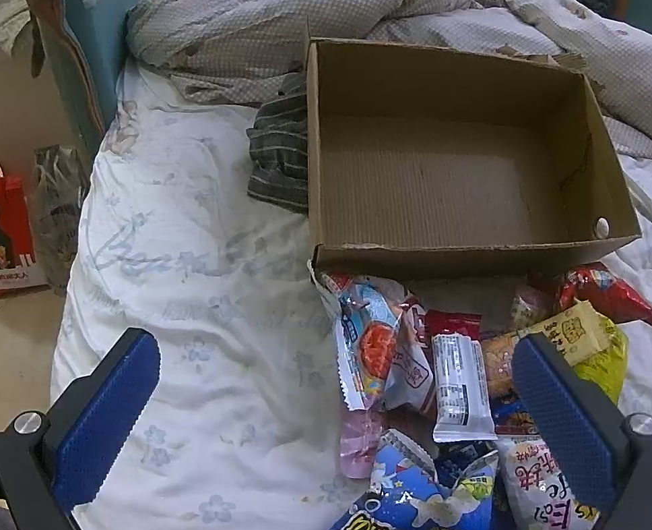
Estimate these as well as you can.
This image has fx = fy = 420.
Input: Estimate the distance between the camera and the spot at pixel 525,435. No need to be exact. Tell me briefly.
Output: Approximately 221 millimeters.
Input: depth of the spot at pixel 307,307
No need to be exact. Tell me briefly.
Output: Maybe 326 millimeters.
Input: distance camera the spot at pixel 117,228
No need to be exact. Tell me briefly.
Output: Somewhere near 381 millimeters.
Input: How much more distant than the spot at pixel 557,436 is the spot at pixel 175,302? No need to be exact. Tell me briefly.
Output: Roughly 246 millimeters farther from the camera.
